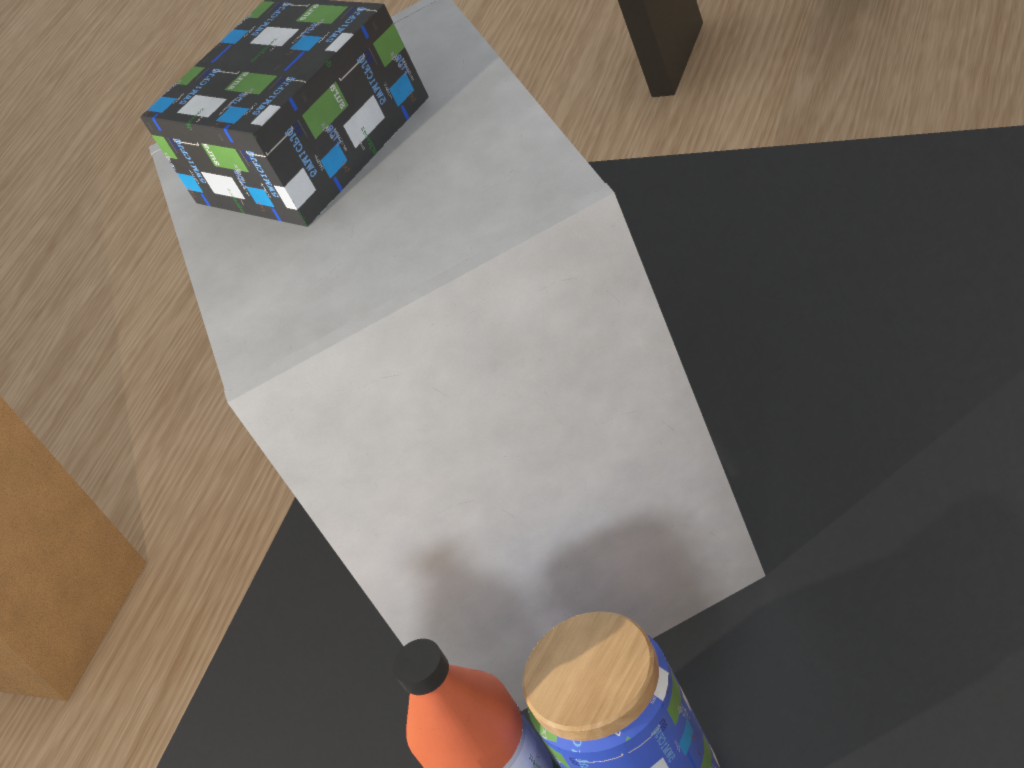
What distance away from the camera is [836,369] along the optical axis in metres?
1.138

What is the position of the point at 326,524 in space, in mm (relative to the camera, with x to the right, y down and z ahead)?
(-113, 85, 853)

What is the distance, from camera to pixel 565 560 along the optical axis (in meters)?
0.942

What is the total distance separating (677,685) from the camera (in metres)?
0.856

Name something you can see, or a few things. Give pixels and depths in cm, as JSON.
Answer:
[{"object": "box", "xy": [288, 107], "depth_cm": 84.0}]

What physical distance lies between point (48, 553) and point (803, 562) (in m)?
1.361

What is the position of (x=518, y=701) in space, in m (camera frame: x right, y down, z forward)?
(0.005, 0.229, 1.011)

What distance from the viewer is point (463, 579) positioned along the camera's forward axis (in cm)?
92.0

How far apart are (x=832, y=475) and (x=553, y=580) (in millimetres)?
252

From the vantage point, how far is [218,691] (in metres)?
1.136

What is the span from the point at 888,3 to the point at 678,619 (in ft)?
6.100

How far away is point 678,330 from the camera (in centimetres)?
123.6

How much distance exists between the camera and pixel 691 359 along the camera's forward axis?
3.954 feet

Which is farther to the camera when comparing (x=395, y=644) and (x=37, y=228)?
(x=37, y=228)

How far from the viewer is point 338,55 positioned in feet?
2.825

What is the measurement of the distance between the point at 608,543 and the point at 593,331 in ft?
0.585

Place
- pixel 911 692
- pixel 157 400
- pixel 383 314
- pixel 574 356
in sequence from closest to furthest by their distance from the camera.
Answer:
1. pixel 383 314
2. pixel 574 356
3. pixel 911 692
4. pixel 157 400

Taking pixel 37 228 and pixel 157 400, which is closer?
pixel 157 400
